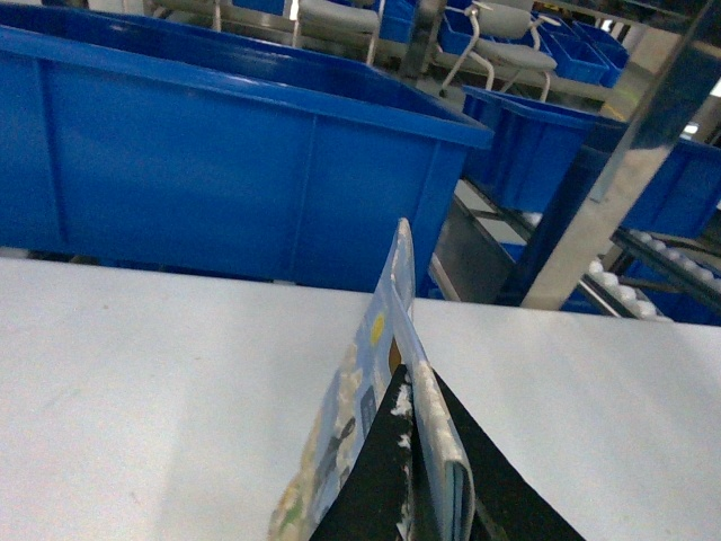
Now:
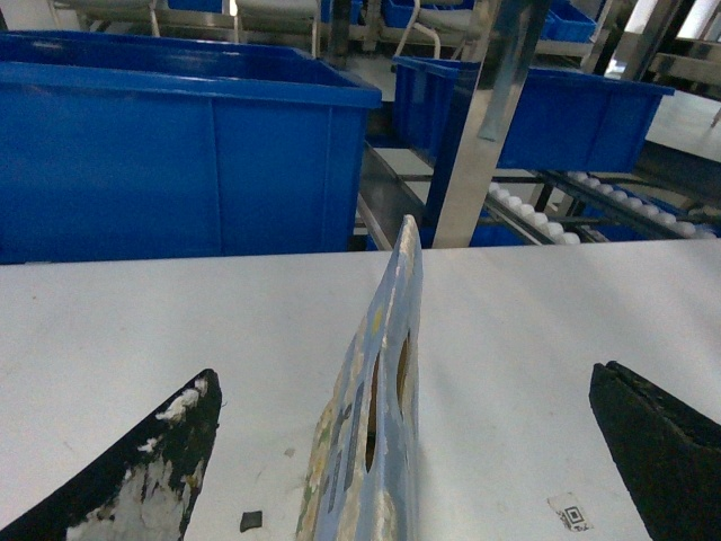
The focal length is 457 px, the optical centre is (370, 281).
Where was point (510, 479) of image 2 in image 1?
out of view
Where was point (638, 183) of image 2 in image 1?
[699, 250]
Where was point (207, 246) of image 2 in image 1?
[278, 267]
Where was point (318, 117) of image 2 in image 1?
[423, 150]
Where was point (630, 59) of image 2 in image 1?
[703, 121]
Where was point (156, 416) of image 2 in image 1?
on the gripper
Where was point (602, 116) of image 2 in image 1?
[676, 178]
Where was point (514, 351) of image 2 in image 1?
[618, 443]
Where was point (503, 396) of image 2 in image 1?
[612, 500]
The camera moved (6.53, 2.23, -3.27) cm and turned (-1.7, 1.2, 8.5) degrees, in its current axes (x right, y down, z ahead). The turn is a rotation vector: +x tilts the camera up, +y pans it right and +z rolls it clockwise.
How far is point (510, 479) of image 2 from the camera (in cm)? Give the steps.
Match in image 1: out of view, so can't triangulate
Estimated depth ≈ 26.1 cm
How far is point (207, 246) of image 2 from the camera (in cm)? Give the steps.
Match in image 1: (278, 267)
Lens distortion: small
Corrected for the turn = (278, 267) rotated by (1.7, -1.2, -8.5) degrees = (266, 268)
Shift in x = 266 - 207 = 59 px
Pixels from centre = 266 - 370 = -104 px
Depth = (focal length * move right - pixels from centre * move ahead) / shift = (457 * 6.53 - (-104) * (-3.27)) / 59 = (2984.21 - 340.08) / 59 = 2644.13 / 59 = 44.8 cm
